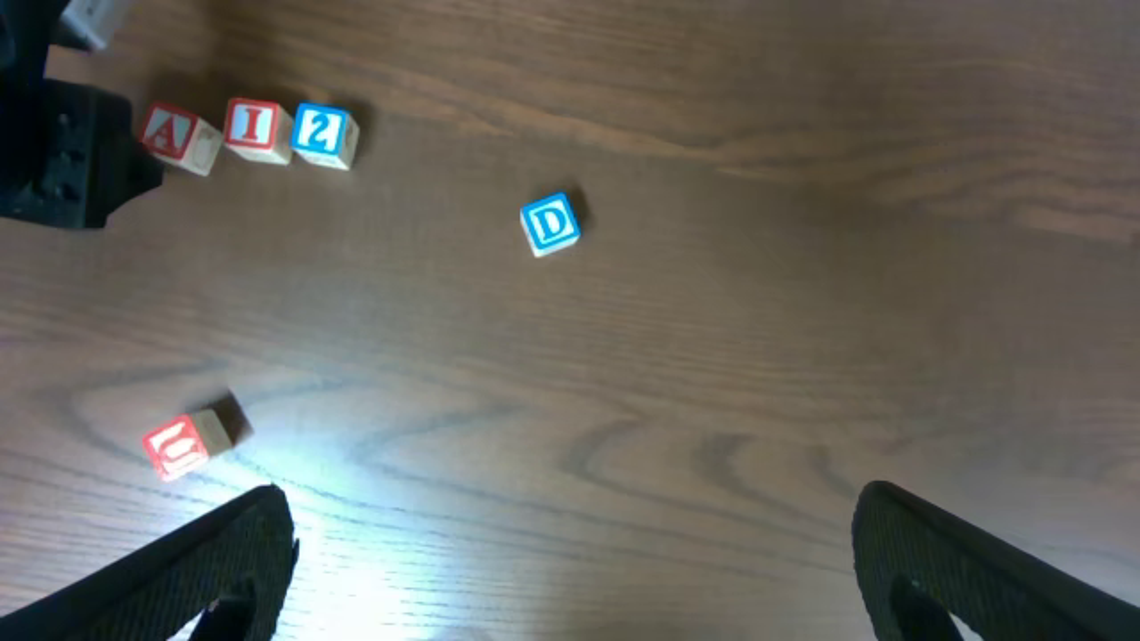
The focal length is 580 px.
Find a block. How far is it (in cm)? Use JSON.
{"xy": [326, 132], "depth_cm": 35.2}
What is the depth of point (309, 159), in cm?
36.5
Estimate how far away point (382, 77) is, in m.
0.389
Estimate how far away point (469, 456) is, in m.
0.383
